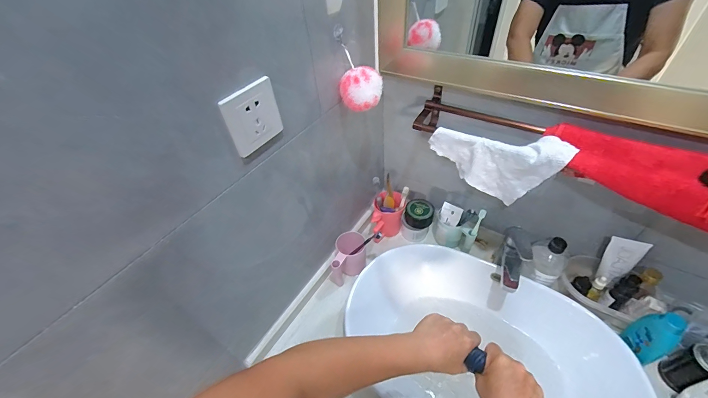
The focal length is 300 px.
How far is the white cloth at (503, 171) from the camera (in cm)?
58.7
